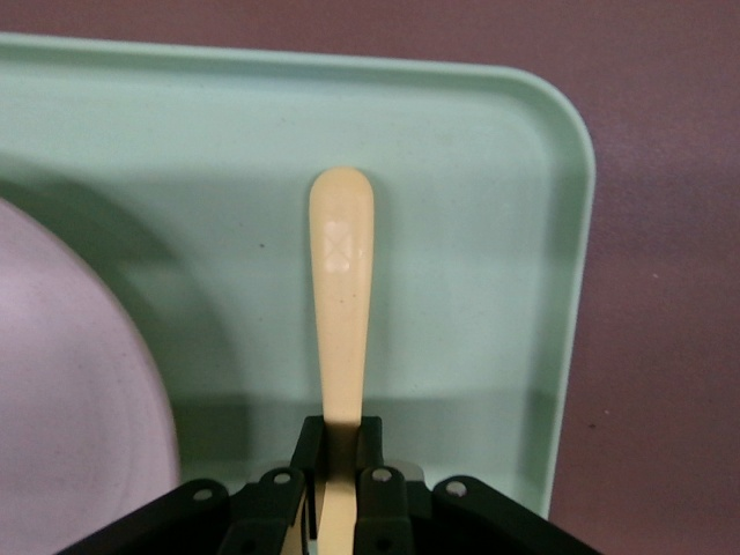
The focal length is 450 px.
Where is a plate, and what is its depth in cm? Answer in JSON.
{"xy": [88, 453], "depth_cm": 16.3}
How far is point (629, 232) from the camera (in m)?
0.158
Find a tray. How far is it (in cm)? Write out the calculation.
Position in the image: (170, 161)
Endpoints: (273, 458), (300, 54)
Span in pixels = sqrt((300 - 273)**2 + (458 - 54)**2) = 405 px
Physical span ~ 14.0 cm
Distance = focal length * physical span / span in pixels = 450 * 14.0 / 405 = 15.6 cm
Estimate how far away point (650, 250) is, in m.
0.159
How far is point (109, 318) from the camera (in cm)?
14.9
